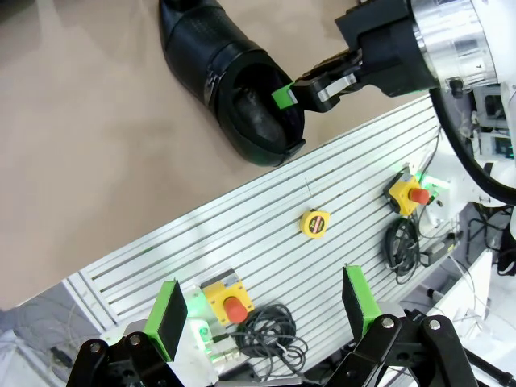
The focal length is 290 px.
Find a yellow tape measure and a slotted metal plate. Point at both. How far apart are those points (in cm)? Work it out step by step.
Yellow tape measure: at (314, 223), depth ~ 60.6 cm
Slotted metal plate: at (322, 202), depth ~ 63.0 cm
Gap in the image plane ~ 4.9 cm
Depth gap = 63.0 - 60.6 = 2.4 cm
Total distance = sqrt(gap in the image plane**2 + depth gap**2) = sqrt(4.9**2 + 2.4**2) = 5.5 cm
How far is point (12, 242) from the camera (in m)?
0.293
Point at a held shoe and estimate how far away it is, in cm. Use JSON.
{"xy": [233, 88], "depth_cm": 28.9}
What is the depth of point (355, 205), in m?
0.667
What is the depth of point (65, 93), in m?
0.292
